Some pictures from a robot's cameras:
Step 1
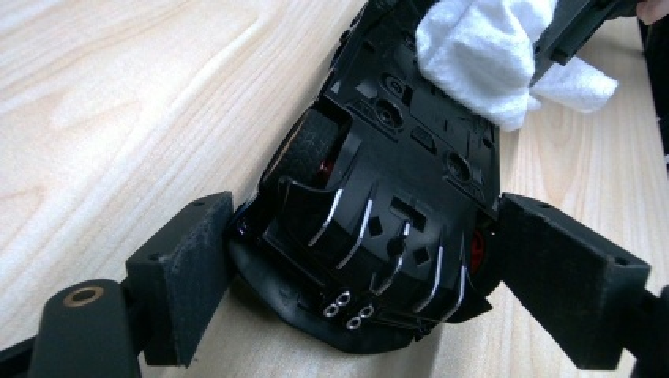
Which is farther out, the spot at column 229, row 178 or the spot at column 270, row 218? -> The spot at column 229, row 178.
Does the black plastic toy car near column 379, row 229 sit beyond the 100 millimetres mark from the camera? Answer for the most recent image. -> No.
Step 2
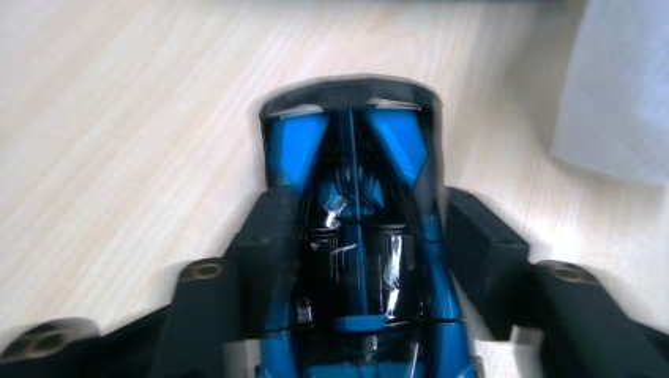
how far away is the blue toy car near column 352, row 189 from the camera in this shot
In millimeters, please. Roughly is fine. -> 96 millimetres.
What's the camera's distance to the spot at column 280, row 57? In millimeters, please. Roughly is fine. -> 182 millimetres.
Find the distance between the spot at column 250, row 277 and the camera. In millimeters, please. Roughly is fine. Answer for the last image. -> 73 millimetres.
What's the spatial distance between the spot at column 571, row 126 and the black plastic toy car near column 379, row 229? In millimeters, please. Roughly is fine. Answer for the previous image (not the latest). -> 171 millimetres.
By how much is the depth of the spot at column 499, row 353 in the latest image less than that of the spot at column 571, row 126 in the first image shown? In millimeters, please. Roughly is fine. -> 69 millimetres.
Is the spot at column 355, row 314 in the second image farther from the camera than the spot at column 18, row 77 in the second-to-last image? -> No.
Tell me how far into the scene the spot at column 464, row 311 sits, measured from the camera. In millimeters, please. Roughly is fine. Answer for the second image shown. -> 84 millimetres.
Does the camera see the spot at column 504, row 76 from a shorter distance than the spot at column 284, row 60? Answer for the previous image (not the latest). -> Yes.
